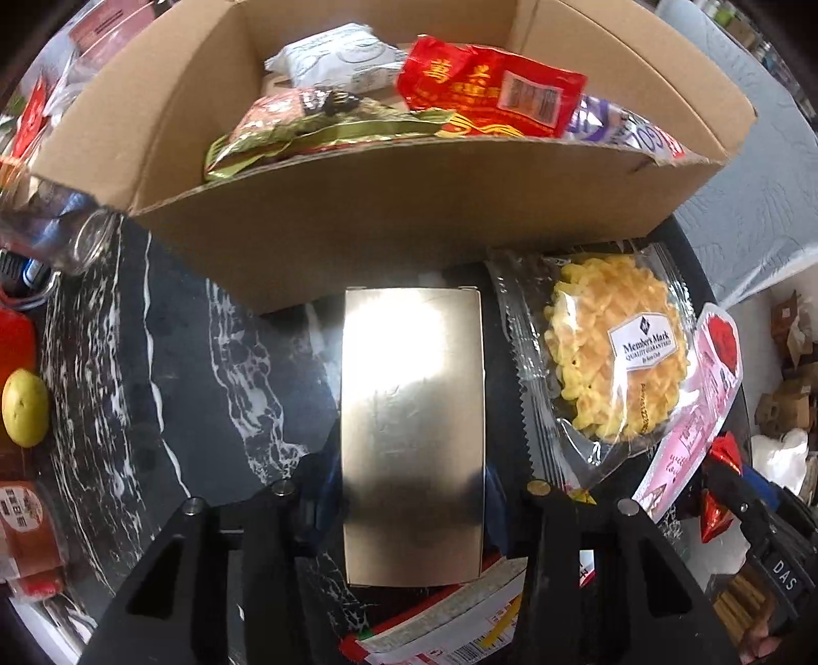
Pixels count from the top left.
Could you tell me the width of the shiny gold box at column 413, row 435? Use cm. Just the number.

4.3

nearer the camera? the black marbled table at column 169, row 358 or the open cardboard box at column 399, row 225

open cardboard box

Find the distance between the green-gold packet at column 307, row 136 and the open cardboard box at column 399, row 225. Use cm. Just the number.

6.0

